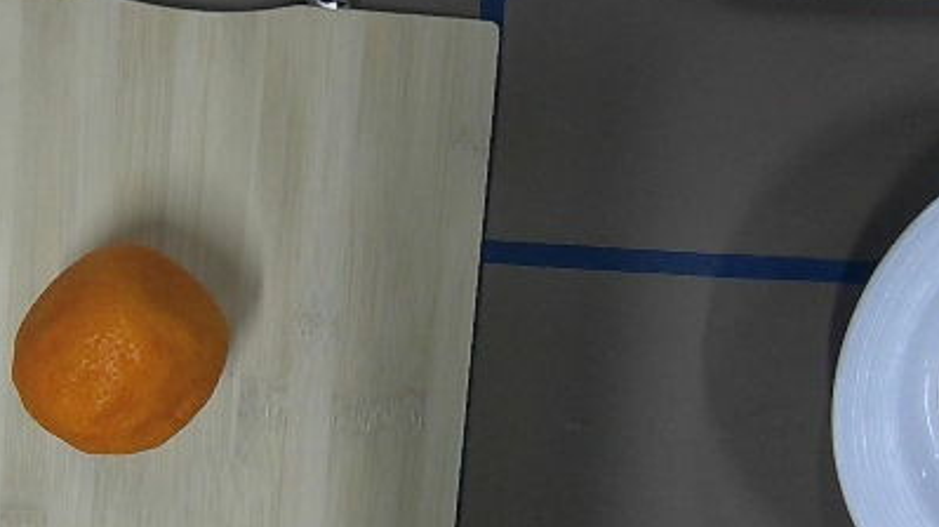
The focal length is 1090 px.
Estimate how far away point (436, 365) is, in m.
0.458
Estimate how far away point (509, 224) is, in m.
0.456
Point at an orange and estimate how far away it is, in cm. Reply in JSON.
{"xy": [121, 349], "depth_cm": 38.1}
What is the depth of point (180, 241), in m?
0.448
